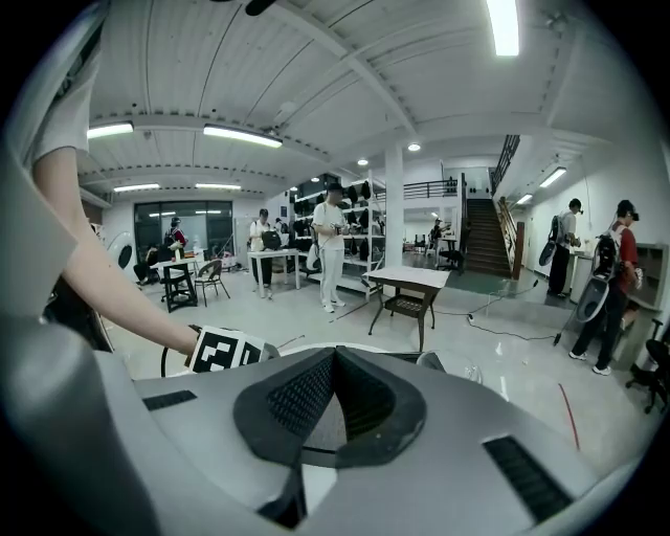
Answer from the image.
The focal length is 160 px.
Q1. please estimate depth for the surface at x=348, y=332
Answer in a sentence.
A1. The surface at x=348, y=332 appears at a camera distance of 1.64 meters.

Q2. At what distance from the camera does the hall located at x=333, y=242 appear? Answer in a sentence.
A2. The depth of the hall located at x=333, y=242 is 1.89 meters.

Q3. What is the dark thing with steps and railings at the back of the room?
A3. A staircase

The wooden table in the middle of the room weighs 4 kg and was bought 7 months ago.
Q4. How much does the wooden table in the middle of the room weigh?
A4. The wooden table weighs 4 kg.

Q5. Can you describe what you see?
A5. Past a grey gripper and someone's arm with a black and white marker near the hand, there is a bright room with several people standing, tables, shelves and a staircase.

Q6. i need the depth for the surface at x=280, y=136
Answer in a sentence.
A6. The image puts the surface at x=280, y=136 at a depth of 2.22 meters.

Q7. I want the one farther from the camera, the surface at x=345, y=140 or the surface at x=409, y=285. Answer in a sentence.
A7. Checking the surface at x=345, y=140 against the surface at x=409, y=285, the farther from the camera turns out to be the surface at x=345, y=140.

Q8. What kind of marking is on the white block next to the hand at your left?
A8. A black and white square-grid marker

